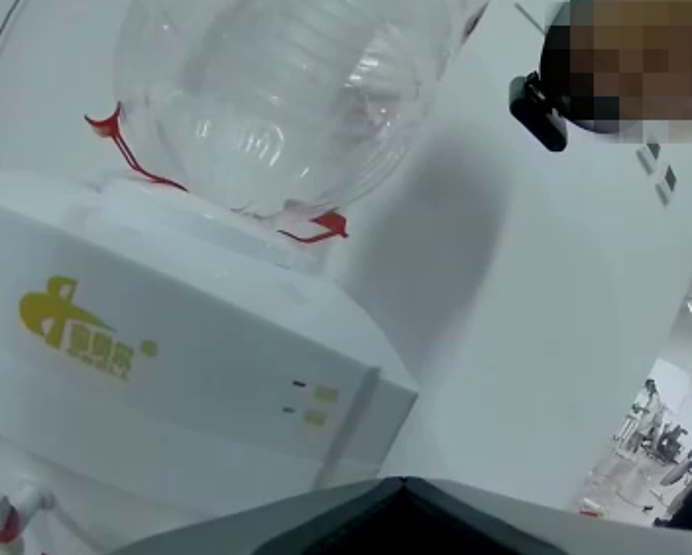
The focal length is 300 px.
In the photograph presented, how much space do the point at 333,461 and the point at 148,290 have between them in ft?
0.34

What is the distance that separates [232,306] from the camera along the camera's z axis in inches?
3.94

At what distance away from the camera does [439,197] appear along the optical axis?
0.39 metres

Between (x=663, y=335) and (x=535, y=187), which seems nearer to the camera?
(x=535, y=187)

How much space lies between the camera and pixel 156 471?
0.346ft

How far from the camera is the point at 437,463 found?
0.46m

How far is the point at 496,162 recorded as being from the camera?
39.7 cm

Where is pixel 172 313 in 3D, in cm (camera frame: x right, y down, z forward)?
(-6.0, 1.1, 9.8)

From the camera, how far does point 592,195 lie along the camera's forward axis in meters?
0.43

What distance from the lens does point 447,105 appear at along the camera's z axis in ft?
1.23

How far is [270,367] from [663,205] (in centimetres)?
88.7

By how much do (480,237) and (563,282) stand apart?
8.04 inches

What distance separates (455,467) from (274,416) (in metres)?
0.52

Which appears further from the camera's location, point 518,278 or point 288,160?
point 518,278

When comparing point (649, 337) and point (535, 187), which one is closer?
point (535, 187)

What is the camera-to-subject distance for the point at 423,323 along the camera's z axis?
411 mm

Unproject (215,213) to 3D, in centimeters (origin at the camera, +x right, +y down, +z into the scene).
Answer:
(-7.2, -3.6, 16.4)
